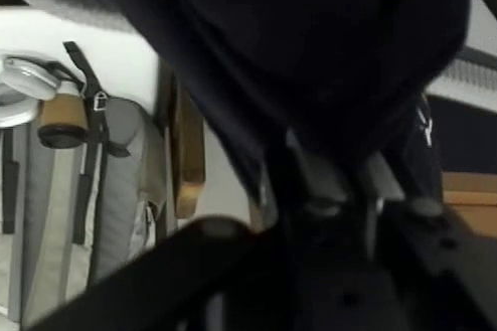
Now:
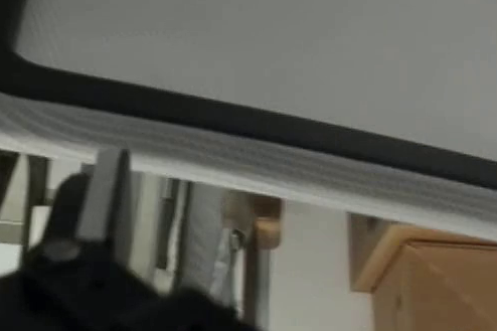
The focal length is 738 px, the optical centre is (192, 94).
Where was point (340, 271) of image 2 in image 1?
hidden
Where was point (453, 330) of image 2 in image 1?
hidden
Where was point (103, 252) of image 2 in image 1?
on the gripper
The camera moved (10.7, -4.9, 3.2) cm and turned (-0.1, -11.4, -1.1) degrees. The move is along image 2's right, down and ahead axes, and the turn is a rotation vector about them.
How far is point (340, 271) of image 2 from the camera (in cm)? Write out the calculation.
Same point in image 1: hidden, so can't triangulate
Depth ≈ 142.6 cm
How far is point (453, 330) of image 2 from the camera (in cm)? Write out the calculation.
Same point in image 1: hidden, so can't triangulate
Depth ≈ 106.2 cm
